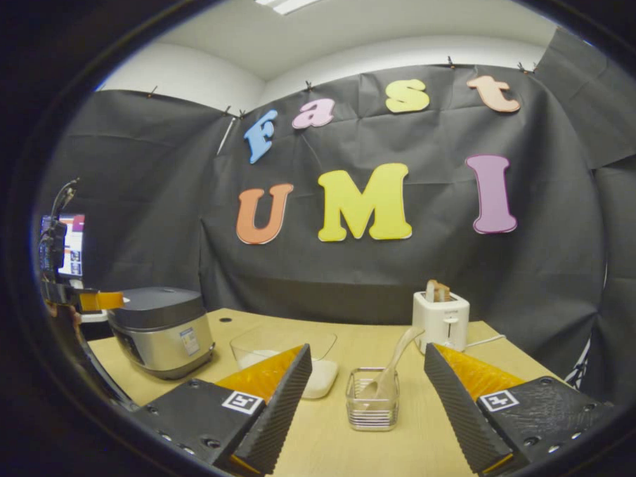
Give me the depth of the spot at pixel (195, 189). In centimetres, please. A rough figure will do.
117 cm

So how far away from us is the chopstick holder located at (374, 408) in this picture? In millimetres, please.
225 mm

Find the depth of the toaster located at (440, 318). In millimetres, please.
463 mm

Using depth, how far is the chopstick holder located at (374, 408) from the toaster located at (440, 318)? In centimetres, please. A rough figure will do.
33 cm

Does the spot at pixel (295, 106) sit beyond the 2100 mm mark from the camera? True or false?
false

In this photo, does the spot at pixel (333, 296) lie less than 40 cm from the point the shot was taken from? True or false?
false

